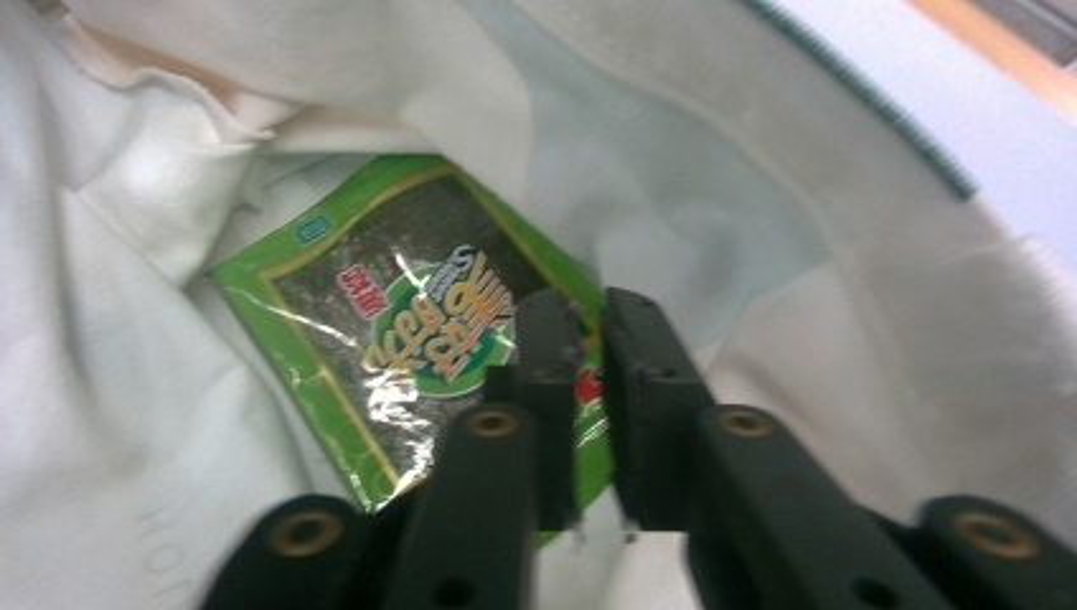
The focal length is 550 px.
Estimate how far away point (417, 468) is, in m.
0.17
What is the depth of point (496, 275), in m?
0.20
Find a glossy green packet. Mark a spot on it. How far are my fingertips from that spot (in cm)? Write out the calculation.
Where the fingertips would meet: pixel (581, 336), depth ≈ 11.2 cm
Glossy green packet: pixel (374, 293), depth ≈ 19.9 cm
Forward = object depth − fingertip depth = 19.9 − 11.2 = 8.7 cm
Right of the fingertips ≈ -6.7 cm
Down from the fingertips ≈ -1.0 cm
Total distance = √(forward² + right² + down²) = √(8.7² + (-6.7)² + (-1.0)²) = 11.0 cm
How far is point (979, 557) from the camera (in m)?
0.05
